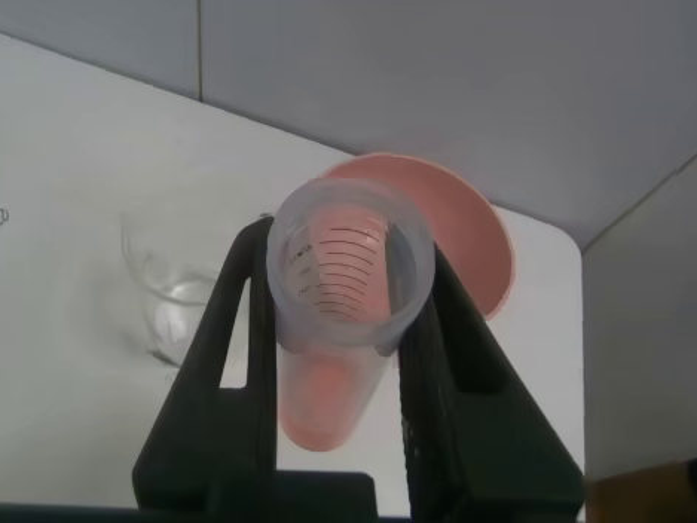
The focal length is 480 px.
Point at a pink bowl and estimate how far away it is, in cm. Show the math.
Location: (468, 232)
Opposite edges: (367, 155), (512, 280)
Size in pixels = sqrt((512 - 367)**2 + (280 - 155)**2) = 191 px
True size ~ 13.5 cm
Distance from the camera = focal length * true size / size in pixels = 480 * 13.5 / 191 = 33.9 cm
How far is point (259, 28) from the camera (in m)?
0.39
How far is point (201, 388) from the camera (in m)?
0.08
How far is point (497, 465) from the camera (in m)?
0.07
